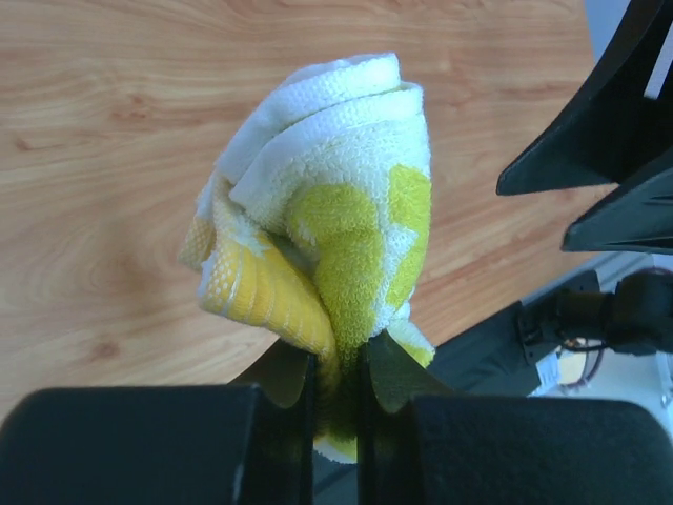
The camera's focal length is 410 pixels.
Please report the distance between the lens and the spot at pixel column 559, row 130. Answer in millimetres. About 213 mm.
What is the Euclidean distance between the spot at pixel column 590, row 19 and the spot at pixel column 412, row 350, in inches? About 30.2 in.
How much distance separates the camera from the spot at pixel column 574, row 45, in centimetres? Somewhere near 61.5 cm.
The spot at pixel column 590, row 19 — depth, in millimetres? It's 647 mm away.
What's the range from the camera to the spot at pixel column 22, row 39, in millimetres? It's roughly 257 mm from the lens.
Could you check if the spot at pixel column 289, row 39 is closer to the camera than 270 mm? no
